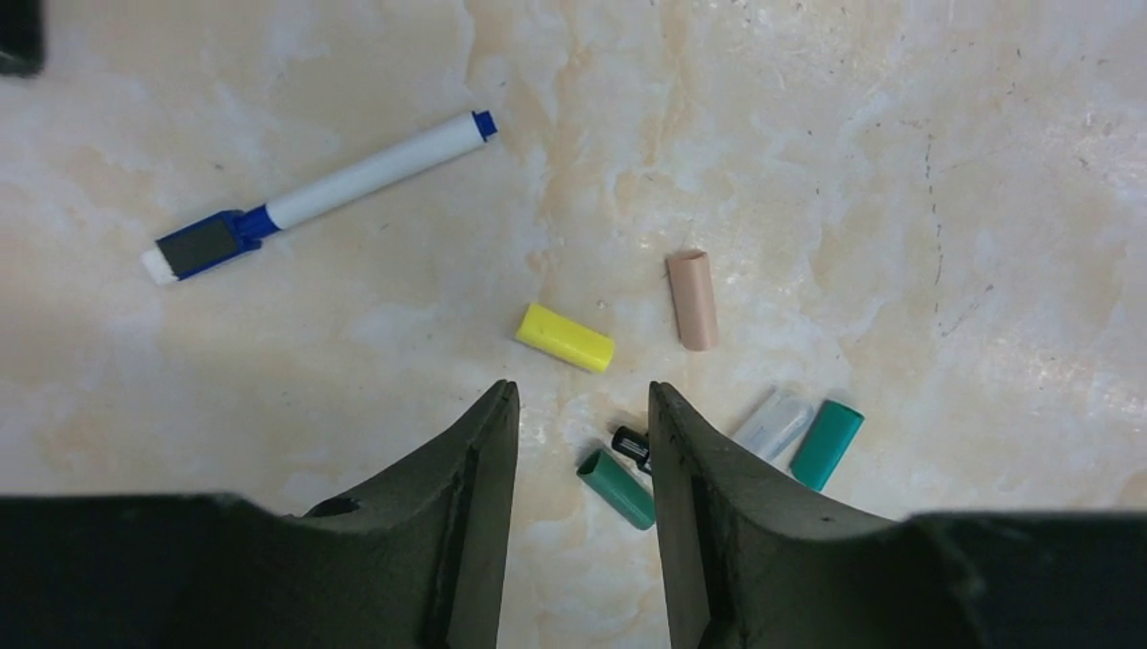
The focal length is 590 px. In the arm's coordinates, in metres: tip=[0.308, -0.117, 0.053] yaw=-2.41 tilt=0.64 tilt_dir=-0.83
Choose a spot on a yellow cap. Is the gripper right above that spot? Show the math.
Yellow cap: at (566, 338)
Where the gripper would land: (583, 357)
Error right in the picture ≈ -0.006 m
Error up in the picture ≈ 0.007 m
Picture right, in the arm's axes = (cos(yaw), sin(yaw)) = (cos(-2.41), sin(-2.41)) = (-0.744, -0.668)
Picture up, in the arm's axes = (-sin(yaw), cos(yaw)) = (0.668, -0.744)
Move = error right × picture right + error up × picture up = -0.006 × (-0.744, -0.668) + 0.007 × (0.668, -0.744) = (0.009, -0.001) m
Target = tip + move = (0.308, -0.117) + (0.009, -0.001) = (0.317, -0.118) m
Distance to move = √(0.009² + (-0.001)²) = 0.009 m
Lined up (within 0.02 m)? 0.009 < 0.02, so yes
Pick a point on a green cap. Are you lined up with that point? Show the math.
Green cap: at (617, 488)
Where the gripper would land: (583, 357)
Error right in the picture ≈ 0.012 m
Error up in the picture ≈ -0.045 m
Picture right, in the arm's axes = (cos(yaw), sin(yaw)) = (cos(-2.41), sin(-2.41)) = (-0.744, -0.668)
Picture up, in the arm's axes = (-sin(yaw), cos(yaw)) = (0.668, -0.744)
Move = error right × picture right + error up × picture up = 0.012 × (-0.744, -0.668) + (-0.045) × (0.668, -0.744) = (-0.039, 0.025) m
Target = tip + move = (0.308, -0.117) + (-0.039, 0.025) = (0.269, -0.092) m
Distance to move = √((-0.039)² + 0.025²) = 0.046 m
Lined up (within 0.02 m)? 0.046 ≥ 0.02, so no
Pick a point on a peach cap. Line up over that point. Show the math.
Peach cap: at (693, 300)
Where the gripper would land: (583, 357)
Error right in the picture ≈ 0.034 m
Error up in the picture ≈ 0.019 m
Picture right, in the arm's axes = (cos(yaw), sin(yaw)) = (cos(-2.41), sin(-2.41)) = (-0.744, -0.668)
Picture up, in the arm's axes = (-sin(yaw), cos(yaw)) = (0.668, -0.744)
Move = error right × picture right + error up × picture up = 0.034 × (-0.744, -0.668) + 0.019 × (0.668, -0.744) = (-0.013, -0.037) m
Target = tip + move = (0.308, -0.117) + (-0.013, -0.037) = (0.295, -0.154) m
Distance to move = √((-0.013)² + (-0.037)²) = 0.039 m
Lined up already (within 0.02 m)? 0.039 ≥ 0.02, so no
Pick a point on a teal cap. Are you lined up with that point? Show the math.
Teal cap: at (827, 444)
Where the gripper would land: (583, 357)
Error right in the picture ≈ 0.084 m
Error up in the picture ≈ -0.032 m
Picture right, in the arm's axes = (cos(yaw), sin(yaw)) = (cos(-2.41), sin(-2.41)) = (-0.744, -0.668)
Picture up, in the arm's axes = (-sin(yaw), cos(yaw)) = (0.668, -0.744)
Move = error right × picture right + error up × picture up = 0.084 × (-0.744, -0.668) + (-0.032) × (0.668, -0.744) = (-0.084, -0.032) m
Target = tip + move = (0.308, -0.117) + (-0.084, -0.032) = (0.224, -0.149) m
Distance to move = √((-0.084)² + (-0.032)²) = 0.090 m
Lined up (within 0.02 m)? 0.090 ≥ 0.02, so no
